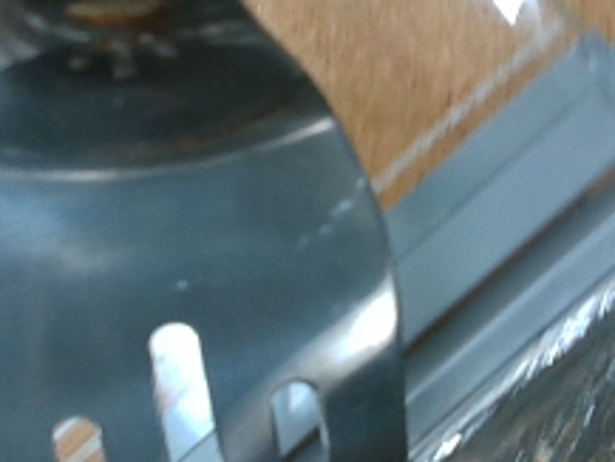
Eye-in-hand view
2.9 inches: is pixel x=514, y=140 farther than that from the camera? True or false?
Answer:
True
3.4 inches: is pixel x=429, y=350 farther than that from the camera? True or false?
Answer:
True
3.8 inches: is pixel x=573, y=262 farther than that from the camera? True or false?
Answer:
True
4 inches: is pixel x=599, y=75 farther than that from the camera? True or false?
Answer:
True
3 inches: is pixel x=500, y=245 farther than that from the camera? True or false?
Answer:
True
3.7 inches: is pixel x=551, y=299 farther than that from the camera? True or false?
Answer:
True
